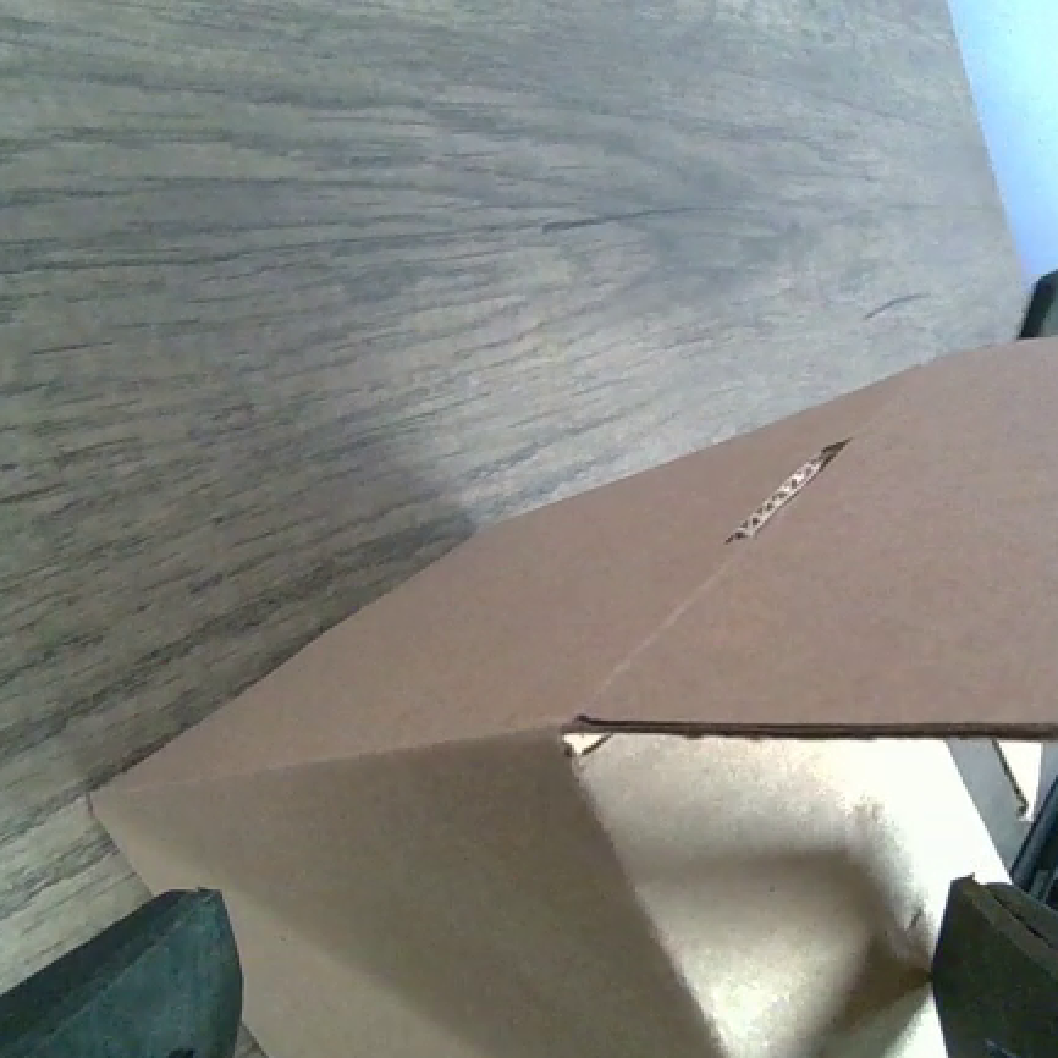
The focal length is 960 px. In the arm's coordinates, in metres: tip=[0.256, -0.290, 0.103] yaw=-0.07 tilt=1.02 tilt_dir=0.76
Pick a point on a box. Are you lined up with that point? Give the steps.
Box: pixel (585, 841)
Spot straight below the gripper: (587, 943)
Offset right in the image ≈ -0.017 m
Offset up in the image ≈ 0.011 m
Image right, in the arm's axes = (cos(yaw), sin(yaw)) = (cos(-0.07), sin(-0.07)) = (0.998, -0.070)
Image up, in the arm's axes = (-sin(yaw), cos(yaw)) = (0.070, 0.998)
Move = offset right × image right + offset up × image up = -0.017 × (0.998, -0.070) + 0.011 × (0.070, 0.998) = (-0.016, 0.012) m
Goal = tip + move = (0.256, -0.290) + (-0.016, 0.012) = (0.240, -0.278) m
Distance to move = √((-0.016)² + 0.012²) = 0.02000 m
Lined up (within 0.02 m)? 0.02000 ≥ 0.02, so no
